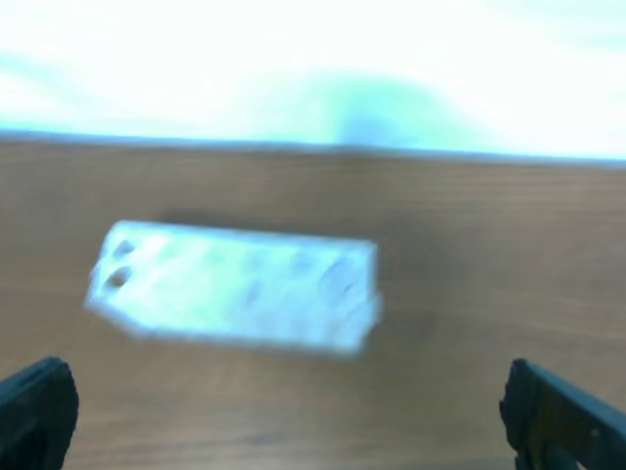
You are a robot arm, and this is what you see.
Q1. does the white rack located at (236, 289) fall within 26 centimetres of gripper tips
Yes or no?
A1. yes

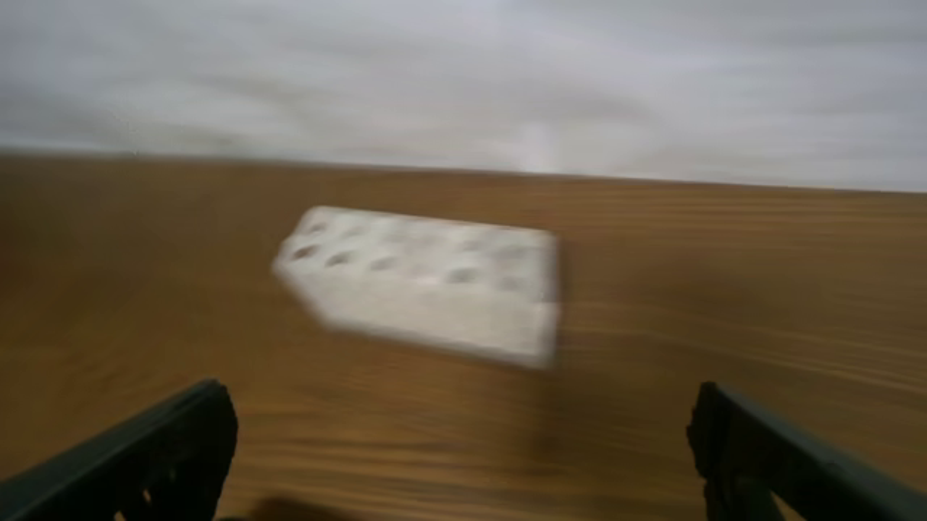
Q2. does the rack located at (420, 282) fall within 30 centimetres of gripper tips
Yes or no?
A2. yes

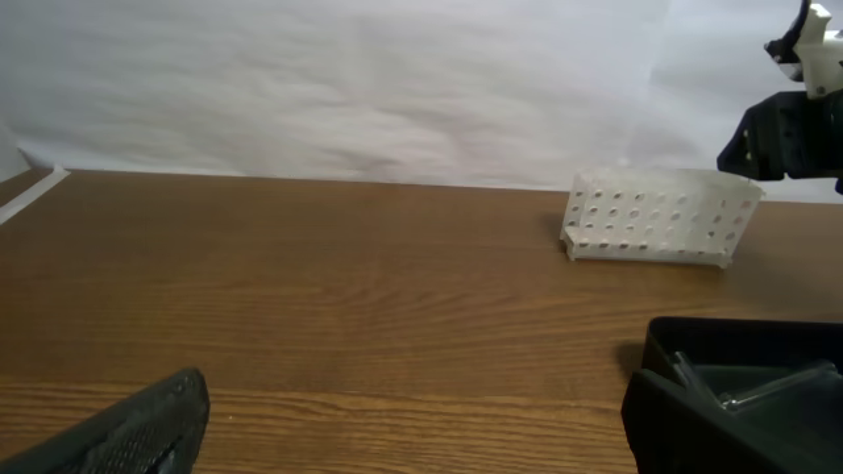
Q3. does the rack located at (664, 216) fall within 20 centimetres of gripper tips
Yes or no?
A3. no

